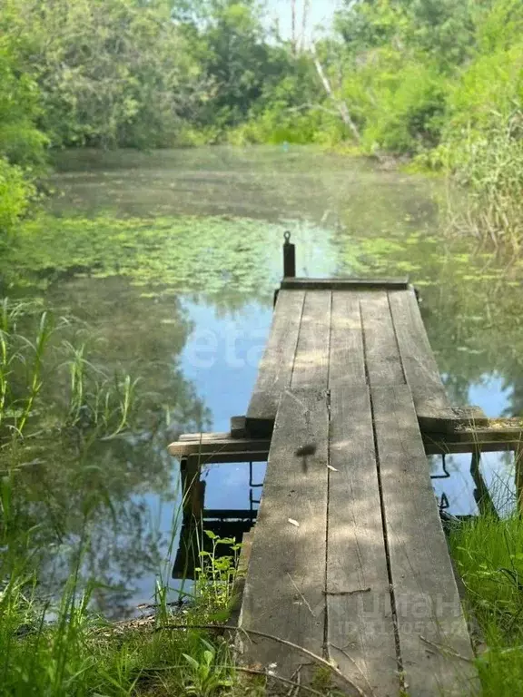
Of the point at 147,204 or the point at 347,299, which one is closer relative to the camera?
the point at 347,299

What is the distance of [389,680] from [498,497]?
1190 millimetres

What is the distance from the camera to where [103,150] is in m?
15.7

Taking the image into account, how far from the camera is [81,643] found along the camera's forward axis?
171cm

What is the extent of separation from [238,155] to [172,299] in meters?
11.3

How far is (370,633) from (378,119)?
49.4 ft

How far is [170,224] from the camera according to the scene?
344 inches

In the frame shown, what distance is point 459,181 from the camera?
9859 millimetres

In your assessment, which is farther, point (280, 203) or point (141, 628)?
point (280, 203)

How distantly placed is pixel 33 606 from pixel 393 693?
1.22m

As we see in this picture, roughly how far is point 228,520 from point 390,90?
47.8 ft

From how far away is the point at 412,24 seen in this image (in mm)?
17641

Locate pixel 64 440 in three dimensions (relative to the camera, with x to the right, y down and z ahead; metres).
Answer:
(-0.81, 0.38, 3.64)

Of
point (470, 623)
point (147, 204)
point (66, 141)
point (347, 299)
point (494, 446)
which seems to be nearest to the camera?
point (470, 623)

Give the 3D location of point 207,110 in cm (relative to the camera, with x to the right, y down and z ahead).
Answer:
(-127, -560, 2083)

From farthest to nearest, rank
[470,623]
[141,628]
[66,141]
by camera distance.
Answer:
[66,141]
[141,628]
[470,623]

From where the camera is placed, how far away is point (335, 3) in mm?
22125

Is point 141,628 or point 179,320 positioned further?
point 179,320

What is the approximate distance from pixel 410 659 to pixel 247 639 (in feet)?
0.88

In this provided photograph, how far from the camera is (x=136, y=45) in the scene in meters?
14.7

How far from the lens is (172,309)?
18.9 feet

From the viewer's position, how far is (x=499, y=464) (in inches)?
133

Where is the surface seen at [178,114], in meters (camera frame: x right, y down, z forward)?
(-1.83, -5.16, 19.58)
